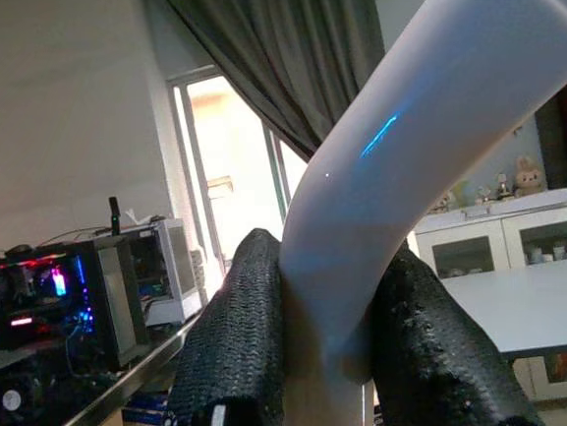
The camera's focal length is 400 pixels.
Estimate how far from the lens the point at (380, 176) is. Roughly is fine. Say it as you would aloud. Answer: Six centimetres.
Estimate how far from the lens the point at (448, 298) is. Roughly is fine. Say it as you would aloud. Answer: Seven centimetres.
Estimate how far from the lens the point at (409, 273) is. Roughly is fine. Say it as you would aloud. Answer: Seven centimetres.
Estimate how far from the lens the point at (564, 75) is. Roughly is fine. Say it as you would aloud. Answer: Six centimetres.
Estimate how far from the lens the point at (103, 400) is. Roughly is fine. Say it as you would aloud. Answer: Ninety-six centimetres.
